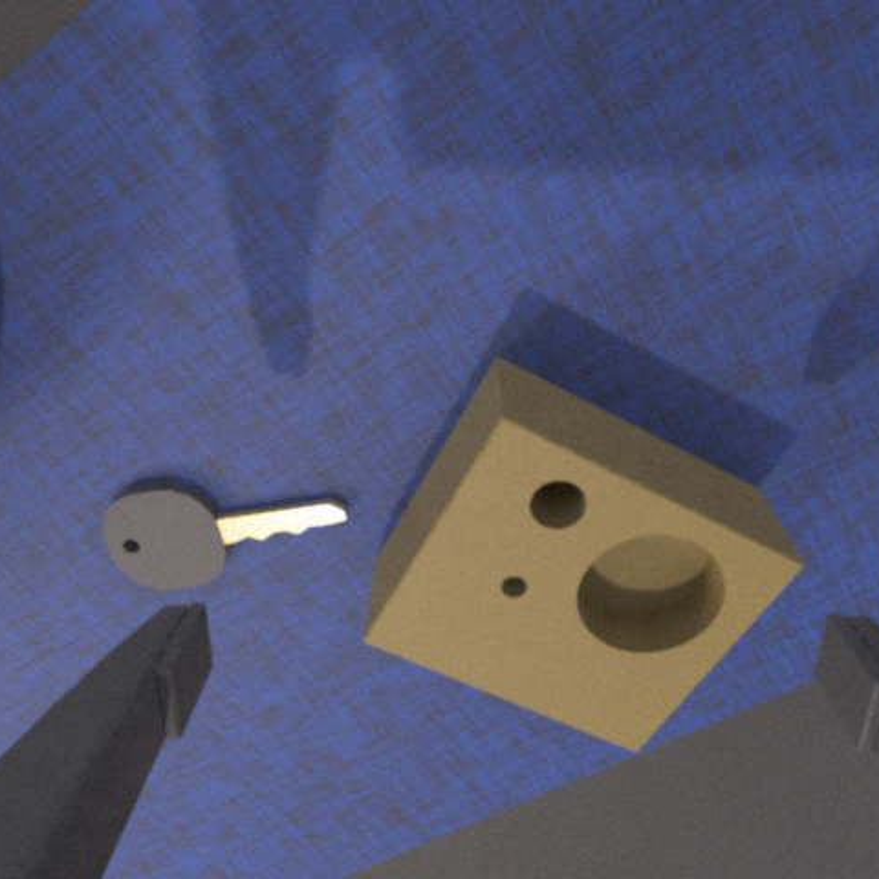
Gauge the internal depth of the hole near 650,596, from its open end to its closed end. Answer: 1.3 centimetres
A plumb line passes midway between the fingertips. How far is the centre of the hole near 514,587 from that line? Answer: 1.0 centimetres
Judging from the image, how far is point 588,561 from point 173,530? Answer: 9.8 centimetres
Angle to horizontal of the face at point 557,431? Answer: 90 degrees
